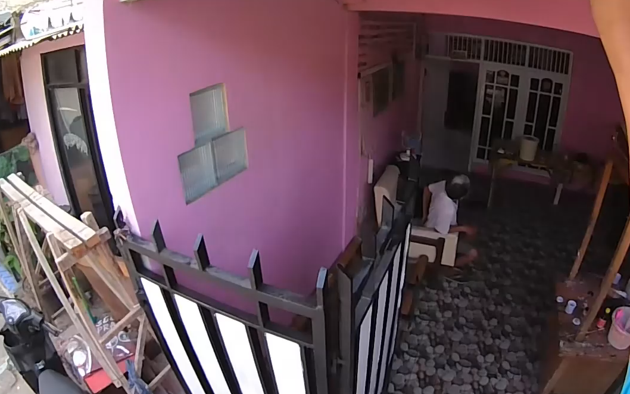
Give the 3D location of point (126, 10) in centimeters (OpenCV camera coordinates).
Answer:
(-50.9, -47.8, 78.0)

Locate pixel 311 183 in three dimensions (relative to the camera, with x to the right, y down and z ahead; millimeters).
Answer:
(-21, -73, 2056)

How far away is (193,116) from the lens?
117.2 centimetres

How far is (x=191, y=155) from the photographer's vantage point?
1.216 meters

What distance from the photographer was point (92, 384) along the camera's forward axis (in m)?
1.681

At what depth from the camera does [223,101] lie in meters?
1.296

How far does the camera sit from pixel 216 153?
4.393ft

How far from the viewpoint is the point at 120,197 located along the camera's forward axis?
3.315 feet

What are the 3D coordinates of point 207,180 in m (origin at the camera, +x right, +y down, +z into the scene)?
(-0.398, -0.059, 1.313)

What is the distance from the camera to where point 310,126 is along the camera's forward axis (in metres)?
1.942

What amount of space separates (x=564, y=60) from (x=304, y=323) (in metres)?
4.816

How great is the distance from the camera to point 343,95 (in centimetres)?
225.3

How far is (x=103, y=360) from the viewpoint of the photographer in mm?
1559
